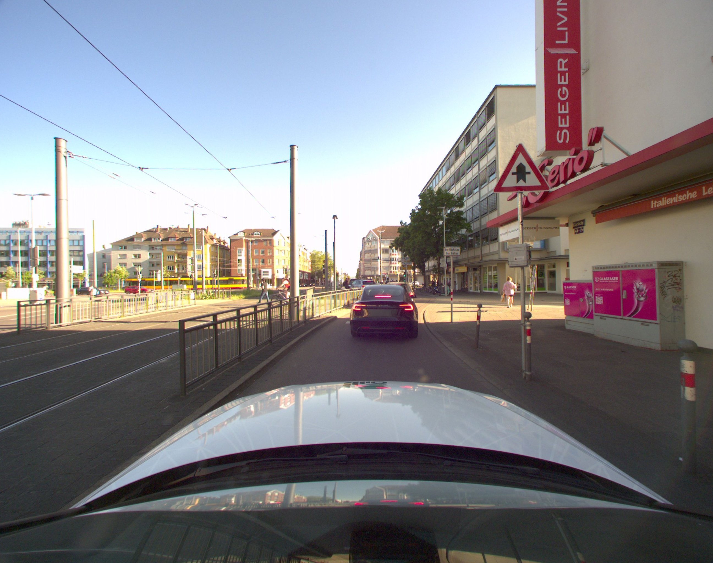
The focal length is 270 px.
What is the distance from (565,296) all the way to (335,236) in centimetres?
935

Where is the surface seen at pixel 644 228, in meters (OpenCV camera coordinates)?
(6.24, -1.12, 5.88)

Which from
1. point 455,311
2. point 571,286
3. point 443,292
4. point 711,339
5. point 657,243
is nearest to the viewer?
point 711,339

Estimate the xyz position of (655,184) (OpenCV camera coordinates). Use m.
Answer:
(5.95, -1.91, 5.40)

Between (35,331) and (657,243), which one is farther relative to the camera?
(35,331)

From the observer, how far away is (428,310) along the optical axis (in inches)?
525

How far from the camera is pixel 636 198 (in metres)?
5.62

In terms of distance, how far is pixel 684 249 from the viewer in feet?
17.0

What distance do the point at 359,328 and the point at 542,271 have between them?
83.3 ft

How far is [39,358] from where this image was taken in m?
5.14

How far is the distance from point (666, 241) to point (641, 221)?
2.25 ft

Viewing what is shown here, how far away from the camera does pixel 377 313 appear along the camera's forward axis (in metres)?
6.68

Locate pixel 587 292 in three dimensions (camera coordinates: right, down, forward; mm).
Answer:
(5853, 329, 6915)

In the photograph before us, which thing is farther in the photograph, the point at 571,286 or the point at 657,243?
the point at 571,286

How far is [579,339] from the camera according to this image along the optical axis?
623 centimetres

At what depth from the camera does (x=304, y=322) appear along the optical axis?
29.6ft

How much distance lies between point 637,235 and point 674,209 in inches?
32.1

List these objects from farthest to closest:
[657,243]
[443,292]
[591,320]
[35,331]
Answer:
[443,292] → [35,331] → [591,320] → [657,243]

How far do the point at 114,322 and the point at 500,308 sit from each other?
55.3ft

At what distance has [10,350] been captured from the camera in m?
5.93

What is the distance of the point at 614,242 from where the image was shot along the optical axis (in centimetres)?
657

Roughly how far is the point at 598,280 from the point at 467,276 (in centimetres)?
2734

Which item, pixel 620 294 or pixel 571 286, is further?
pixel 571 286
